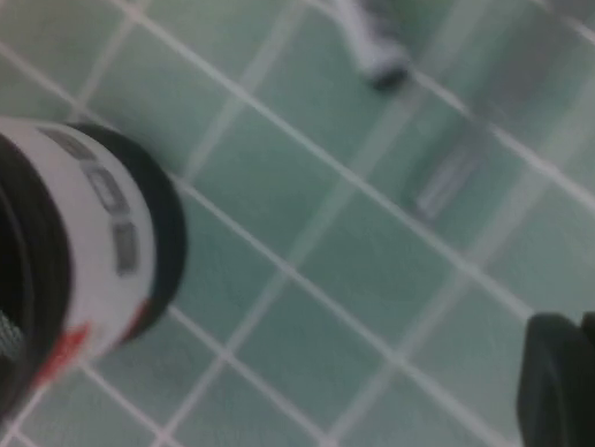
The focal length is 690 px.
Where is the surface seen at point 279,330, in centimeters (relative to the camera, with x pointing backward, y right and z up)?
(-25.2, -0.7, -3.9)

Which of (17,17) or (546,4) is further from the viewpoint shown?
(17,17)

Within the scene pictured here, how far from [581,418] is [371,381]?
6.75 inches

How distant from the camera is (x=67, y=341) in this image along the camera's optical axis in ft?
0.603

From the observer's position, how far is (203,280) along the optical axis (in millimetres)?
256

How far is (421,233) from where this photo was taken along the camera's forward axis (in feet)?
0.782

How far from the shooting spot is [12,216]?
0.527ft

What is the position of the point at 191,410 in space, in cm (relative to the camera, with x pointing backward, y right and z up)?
(-26.1, -4.0, -7.0)

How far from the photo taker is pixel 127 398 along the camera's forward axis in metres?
0.266

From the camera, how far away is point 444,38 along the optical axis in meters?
0.233

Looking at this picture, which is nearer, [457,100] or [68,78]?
[457,100]

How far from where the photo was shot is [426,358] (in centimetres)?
24.1

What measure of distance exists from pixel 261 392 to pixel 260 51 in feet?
0.404

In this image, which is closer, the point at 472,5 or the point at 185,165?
the point at 472,5

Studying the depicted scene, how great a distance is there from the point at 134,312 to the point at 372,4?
0.126 m

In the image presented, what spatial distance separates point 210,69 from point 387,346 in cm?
11.7

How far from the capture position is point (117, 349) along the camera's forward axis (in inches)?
10.44

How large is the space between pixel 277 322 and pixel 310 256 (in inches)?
1.07

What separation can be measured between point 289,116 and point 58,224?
0.098 meters

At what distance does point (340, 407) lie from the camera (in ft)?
0.816

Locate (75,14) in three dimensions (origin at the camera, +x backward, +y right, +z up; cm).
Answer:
(-26.0, -8.2, 7.7)
